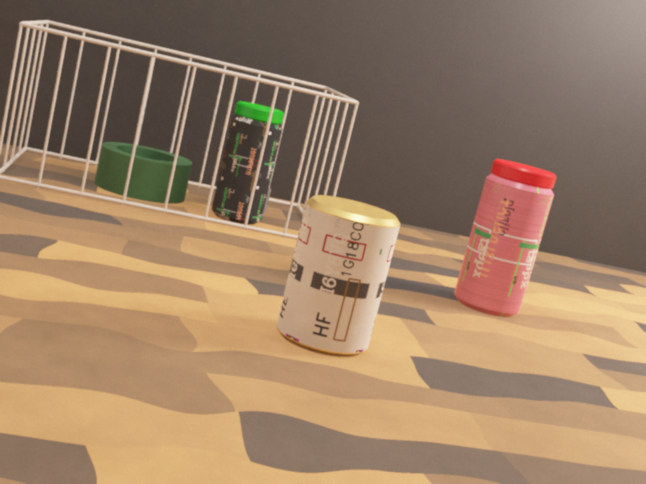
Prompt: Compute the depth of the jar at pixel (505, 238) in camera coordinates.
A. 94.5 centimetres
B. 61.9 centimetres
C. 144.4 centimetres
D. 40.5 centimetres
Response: A

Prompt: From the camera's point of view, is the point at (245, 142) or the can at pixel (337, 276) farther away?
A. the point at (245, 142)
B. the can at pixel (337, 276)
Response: A

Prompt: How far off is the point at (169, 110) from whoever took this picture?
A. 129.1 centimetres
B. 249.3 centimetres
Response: A

